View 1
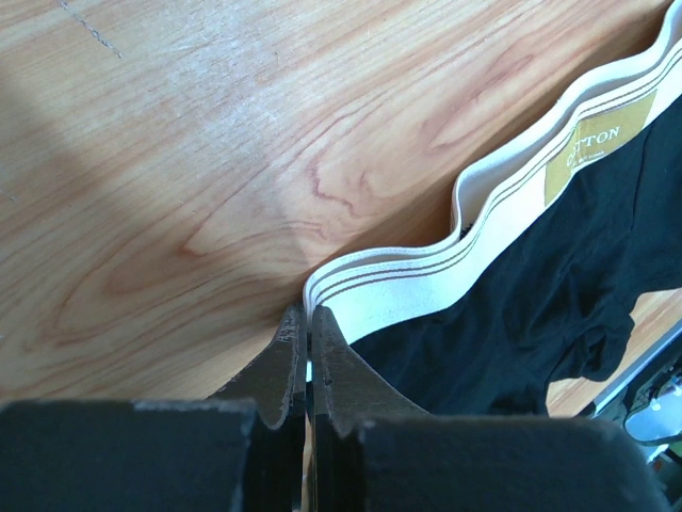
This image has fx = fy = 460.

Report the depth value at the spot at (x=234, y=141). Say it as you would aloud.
One hundred eleven millimetres.
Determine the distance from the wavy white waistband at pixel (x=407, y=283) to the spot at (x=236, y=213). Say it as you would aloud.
Seventy-one millimetres.
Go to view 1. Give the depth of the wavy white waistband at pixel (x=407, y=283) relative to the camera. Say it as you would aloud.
One hundred sixty-five millimetres.
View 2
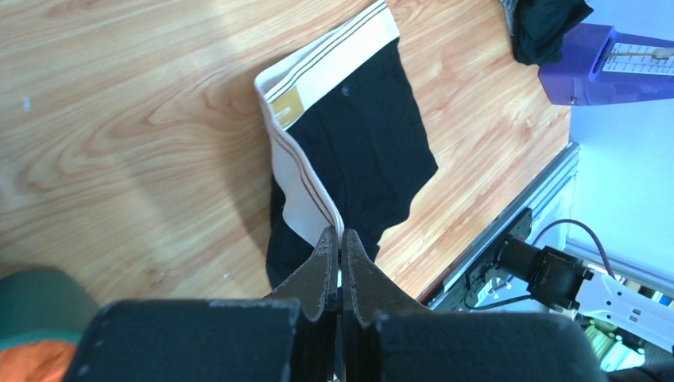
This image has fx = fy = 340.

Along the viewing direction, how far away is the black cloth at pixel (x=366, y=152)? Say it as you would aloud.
Three hundred thirty-nine millimetres.
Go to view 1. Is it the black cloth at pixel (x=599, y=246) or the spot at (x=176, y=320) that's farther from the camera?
The black cloth at pixel (x=599, y=246).
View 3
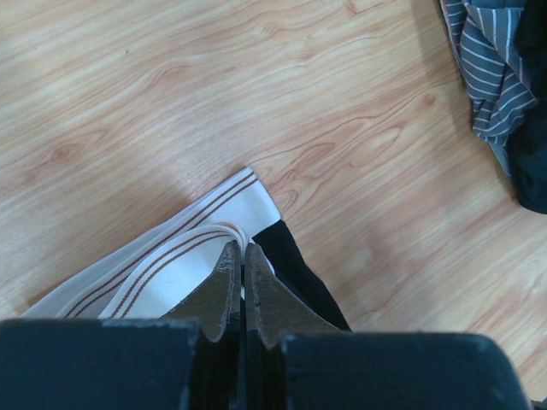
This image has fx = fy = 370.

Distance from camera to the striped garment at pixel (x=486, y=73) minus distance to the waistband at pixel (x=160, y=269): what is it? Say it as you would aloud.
Forty-nine millimetres.
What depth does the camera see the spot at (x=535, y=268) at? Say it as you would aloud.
Three hundred fifty-five millimetres.
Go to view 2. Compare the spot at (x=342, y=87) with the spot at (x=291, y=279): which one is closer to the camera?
The spot at (x=291, y=279).
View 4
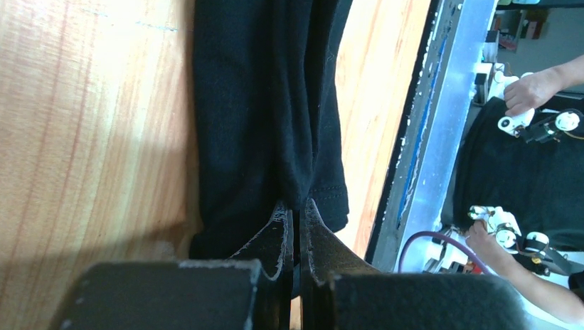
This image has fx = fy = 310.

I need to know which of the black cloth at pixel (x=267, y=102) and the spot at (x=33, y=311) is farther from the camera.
The black cloth at pixel (x=267, y=102).
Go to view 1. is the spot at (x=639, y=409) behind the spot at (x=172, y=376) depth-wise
Yes.
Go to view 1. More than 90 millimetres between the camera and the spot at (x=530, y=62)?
Yes.
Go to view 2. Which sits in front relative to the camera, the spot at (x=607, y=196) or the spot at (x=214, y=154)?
The spot at (x=214, y=154).
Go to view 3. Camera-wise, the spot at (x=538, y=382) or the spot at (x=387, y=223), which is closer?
The spot at (x=387, y=223).
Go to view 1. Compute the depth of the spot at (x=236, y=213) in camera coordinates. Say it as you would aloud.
One hundred twenty-one millimetres.
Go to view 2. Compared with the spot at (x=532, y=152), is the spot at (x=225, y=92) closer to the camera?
Yes.
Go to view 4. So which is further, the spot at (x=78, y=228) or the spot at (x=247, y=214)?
The spot at (x=247, y=214).
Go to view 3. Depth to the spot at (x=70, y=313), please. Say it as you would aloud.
One hundred seventy-seven millimetres.
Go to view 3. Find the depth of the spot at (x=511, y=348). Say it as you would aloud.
Three hundred sixty-seven millimetres.
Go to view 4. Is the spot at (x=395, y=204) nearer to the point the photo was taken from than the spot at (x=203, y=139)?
No.
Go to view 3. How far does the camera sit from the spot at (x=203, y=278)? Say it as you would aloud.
Two hundred millimetres.
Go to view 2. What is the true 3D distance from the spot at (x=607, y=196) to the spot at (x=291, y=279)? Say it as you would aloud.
Eight hundred eighty-six millimetres.
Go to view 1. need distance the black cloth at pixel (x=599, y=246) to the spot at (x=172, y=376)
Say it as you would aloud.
Two hundred fifteen millimetres.
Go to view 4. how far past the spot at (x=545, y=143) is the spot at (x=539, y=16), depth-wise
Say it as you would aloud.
Four thousand one hundred seventy millimetres.
